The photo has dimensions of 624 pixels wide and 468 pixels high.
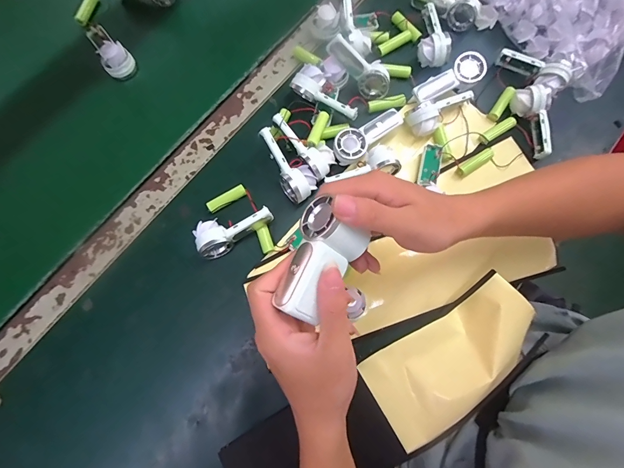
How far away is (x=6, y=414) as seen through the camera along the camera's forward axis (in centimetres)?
36.7

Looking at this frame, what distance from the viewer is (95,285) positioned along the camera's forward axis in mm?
398

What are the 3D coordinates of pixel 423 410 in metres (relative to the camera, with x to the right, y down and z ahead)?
(0.122, 0.194, 0.365)

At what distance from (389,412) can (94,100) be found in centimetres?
78.2

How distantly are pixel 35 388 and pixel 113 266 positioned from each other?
0.509 ft

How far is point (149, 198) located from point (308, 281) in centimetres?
28.6

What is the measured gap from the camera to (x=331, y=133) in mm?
427

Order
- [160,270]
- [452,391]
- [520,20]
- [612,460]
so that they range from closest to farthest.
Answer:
[612,460]
[452,391]
[160,270]
[520,20]

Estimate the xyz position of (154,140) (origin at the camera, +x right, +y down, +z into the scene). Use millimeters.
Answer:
(-361, -215, 771)

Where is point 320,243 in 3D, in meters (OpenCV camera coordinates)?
(0.006, 0.007, 0.249)

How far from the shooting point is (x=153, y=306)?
394 mm

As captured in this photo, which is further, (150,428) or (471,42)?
(471,42)

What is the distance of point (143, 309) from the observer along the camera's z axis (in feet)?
1.291

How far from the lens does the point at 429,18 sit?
0.463 metres

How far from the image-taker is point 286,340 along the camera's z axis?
0.238 metres

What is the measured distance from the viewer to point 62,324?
1.276ft

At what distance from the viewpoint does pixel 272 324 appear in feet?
0.791

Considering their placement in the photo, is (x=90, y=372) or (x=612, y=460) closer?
(x=612, y=460)

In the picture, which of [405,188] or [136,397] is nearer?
[405,188]

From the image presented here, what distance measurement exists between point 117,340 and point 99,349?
22 millimetres

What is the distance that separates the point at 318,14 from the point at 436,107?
19.9 cm

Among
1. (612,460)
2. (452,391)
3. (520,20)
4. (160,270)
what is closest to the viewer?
(612,460)

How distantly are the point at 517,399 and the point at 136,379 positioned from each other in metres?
0.421
